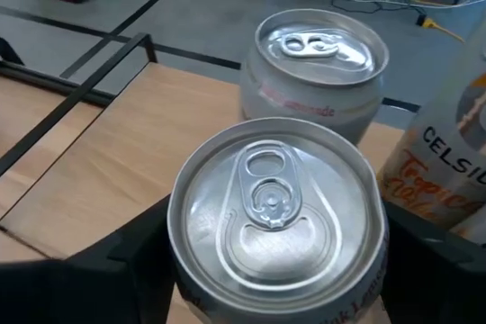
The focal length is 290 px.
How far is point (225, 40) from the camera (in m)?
2.043
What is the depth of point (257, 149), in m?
0.091
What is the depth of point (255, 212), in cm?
7.8
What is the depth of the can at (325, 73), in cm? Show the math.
Real span ≈ 5.7 cm
Opposite edges: (246, 56), (380, 86)
Apparent span = √((380 − 246)² + (86 − 56)²) = 137 px
Depth = focal length × real span ÷ apparent span = 290 × 5.7 ÷ 137 = 12.1 cm
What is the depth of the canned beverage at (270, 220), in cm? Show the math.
Real span ≈ 5.7 cm
Opposite edges: (167, 220), (385, 220)
Apparent span = 385 − 167 = 218 px
Depth = focal length × real span ÷ apparent span = 290 × 5.7 ÷ 218 = 7.6 cm
